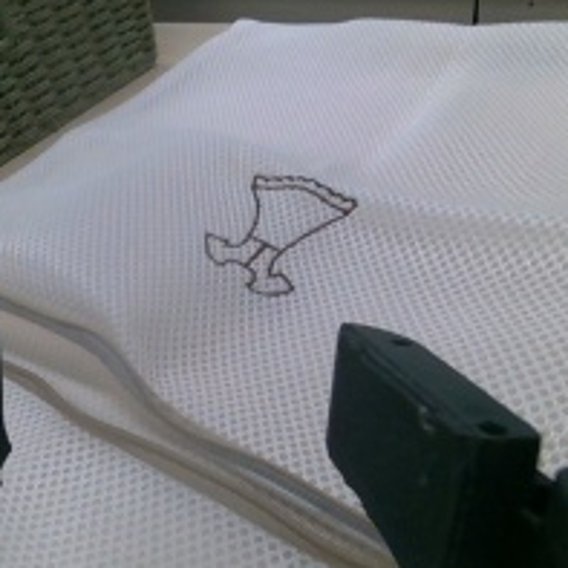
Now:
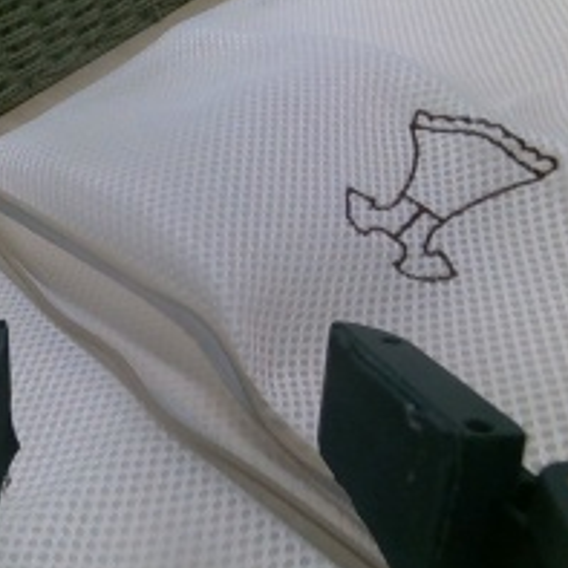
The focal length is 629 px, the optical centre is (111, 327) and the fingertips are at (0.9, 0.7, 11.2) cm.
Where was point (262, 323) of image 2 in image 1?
[147, 336]
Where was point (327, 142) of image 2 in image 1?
[187, 202]
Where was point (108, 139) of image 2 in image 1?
[17, 215]
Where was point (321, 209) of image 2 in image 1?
[186, 249]
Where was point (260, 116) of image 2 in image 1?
[134, 187]
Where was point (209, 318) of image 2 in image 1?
[104, 335]
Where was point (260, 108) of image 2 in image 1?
[134, 181]
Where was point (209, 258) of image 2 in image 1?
[100, 289]
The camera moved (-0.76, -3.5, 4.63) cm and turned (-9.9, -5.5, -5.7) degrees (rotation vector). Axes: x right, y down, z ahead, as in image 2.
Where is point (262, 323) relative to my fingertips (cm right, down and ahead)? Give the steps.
Match in image 1: (147, 336)
Lens distortion: small
Corrected for the turn = (147, 336) rotated by (9.9, 5.5, 5.7) degrees = (213, 233)
Shift in y = 233 - 323 = -90 px
Pixels from centre = 233 - 327 = -94 px
Depth = (focal length · move down - pixels from centre · move ahead) / shift = (629 · (-3.5) - (-94) · 4.63) / (-90) = (-2201.5 - (-435.22)) / (-90) = -1766.28 / (-90) = 19.6 cm
Right of the camera = (x - centre x) · depth / focal length = (262 - 111) · 19.6 / 629 = 4.7 cm
Down from the camera = (y - centre y) · depth / focal length = (323 - 327) · 19.6 / 629 = -0.1 cm
From the fingertips = (right, down, depth) - fingertips = (4.7, -0.1, 19.6) - (0.9, 0.7, 11.2) = (3.8, -0.8, 8.4) cm
Would the fingertips close on that exact spot? no
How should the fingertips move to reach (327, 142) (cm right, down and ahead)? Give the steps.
Match in image 1: (187, 202)
Lens distortion: small
Corrected for the turn = (187, 202) rotated by (9.9, 5.5, 5.7) degrees = (273, 93)
Shift in x = 273 - 327 = -54 px
Pixels from centre = 273 - 111 = 162 px
Depth = (focal length · move right - pixels from centre · move ahead) / shift = (629 · (-0.76) - 162 · 4.63) / (-54) = (-478.04 - 750.06) / (-54) = -1228.1 / (-54) = 22.7 cm
Right of the camera = (x - centre x) · depth / focal length = (327 - 111) · 22.7 / 629 = 7.8 cm
Down from the camera = (y - centre y) · depth / focal length = (142 - 327) · 22.7 / 629 = -6.7 cm
From the fingertips = (right, down, depth) - fingertips = (7.8, -6.7, 22.7) - (0.9, 0.7, 11.2) = (6.9, -7.4, 11.5) cm
Would the fingertips close on that exact spot? no
